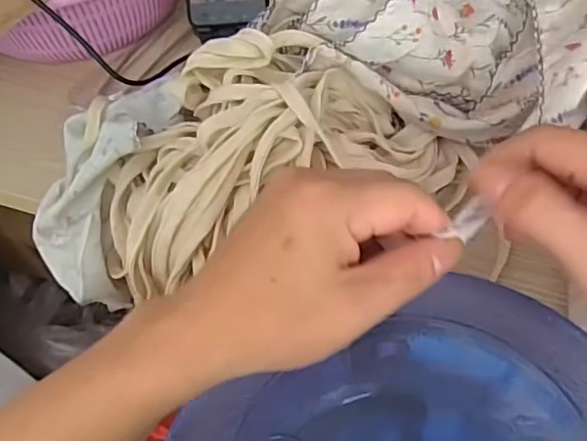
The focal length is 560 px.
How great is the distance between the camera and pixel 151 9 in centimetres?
56.8

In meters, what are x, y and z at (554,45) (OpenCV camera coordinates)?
(0.169, -0.113, 0.344)

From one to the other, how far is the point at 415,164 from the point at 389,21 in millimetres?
102

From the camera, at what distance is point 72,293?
42.8 centimetres

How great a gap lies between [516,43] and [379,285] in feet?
0.772

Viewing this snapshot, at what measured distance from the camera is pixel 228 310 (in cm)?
23.2

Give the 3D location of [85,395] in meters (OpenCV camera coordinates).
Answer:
(-0.084, 0.070, 0.244)

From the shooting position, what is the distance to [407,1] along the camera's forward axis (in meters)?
0.350

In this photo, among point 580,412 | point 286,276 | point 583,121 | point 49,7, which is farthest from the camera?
point 49,7

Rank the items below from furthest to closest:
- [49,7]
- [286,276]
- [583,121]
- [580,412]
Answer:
[49,7] → [583,121] → [580,412] → [286,276]

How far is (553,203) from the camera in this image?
23.2 centimetres

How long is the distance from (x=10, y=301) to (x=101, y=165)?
82.4 centimetres

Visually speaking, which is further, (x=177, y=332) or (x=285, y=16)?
(x=285, y=16)

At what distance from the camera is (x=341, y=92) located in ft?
1.307

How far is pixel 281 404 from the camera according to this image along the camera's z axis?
0.961ft

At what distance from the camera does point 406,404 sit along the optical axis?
11.46 inches

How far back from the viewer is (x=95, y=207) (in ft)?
1.351

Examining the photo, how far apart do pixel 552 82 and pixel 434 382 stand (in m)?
0.187

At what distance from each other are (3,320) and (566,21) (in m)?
1.077

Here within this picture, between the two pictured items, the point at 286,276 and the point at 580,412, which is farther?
the point at 580,412

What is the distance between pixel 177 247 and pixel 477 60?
23.5cm

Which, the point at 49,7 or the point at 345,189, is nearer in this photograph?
the point at 345,189

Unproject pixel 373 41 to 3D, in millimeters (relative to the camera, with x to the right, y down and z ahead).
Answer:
(52, -117, 354)
